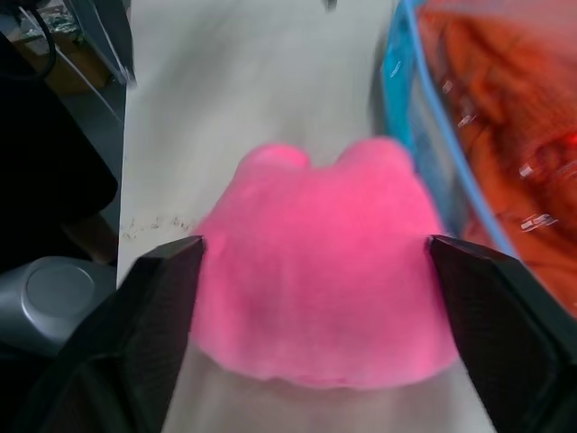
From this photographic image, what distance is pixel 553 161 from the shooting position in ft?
0.435

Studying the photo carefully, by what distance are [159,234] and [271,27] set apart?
203mm

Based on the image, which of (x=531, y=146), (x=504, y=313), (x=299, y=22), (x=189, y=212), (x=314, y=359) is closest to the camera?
(x=504, y=313)

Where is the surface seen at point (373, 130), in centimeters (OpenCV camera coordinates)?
(5.0, -4.7, 19.8)

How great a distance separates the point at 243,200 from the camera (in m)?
0.108

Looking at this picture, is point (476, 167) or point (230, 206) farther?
point (476, 167)

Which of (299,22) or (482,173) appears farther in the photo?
(299,22)

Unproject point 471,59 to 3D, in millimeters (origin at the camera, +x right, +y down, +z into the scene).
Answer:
(92, -76, 173)

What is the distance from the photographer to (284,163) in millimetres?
123

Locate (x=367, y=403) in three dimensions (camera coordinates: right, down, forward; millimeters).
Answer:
(28, 62, 117)

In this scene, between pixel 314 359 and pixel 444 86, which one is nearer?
pixel 314 359

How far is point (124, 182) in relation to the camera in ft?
0.690

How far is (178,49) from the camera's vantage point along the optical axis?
29.7cm

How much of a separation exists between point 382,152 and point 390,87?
8.3 centimetres

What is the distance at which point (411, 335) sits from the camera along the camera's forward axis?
90 mm

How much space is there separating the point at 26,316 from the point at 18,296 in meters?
0.019

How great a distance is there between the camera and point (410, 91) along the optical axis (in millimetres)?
176

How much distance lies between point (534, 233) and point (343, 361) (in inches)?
3.68

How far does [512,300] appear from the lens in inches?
2.59

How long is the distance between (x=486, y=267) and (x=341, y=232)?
1.45 inches

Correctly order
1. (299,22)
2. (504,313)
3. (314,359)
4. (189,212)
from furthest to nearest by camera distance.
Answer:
(299,22)
(189,212)
(314,359)
(504,313)

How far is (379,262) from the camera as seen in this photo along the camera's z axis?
9.6 cm

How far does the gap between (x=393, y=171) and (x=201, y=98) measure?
0.178 meters
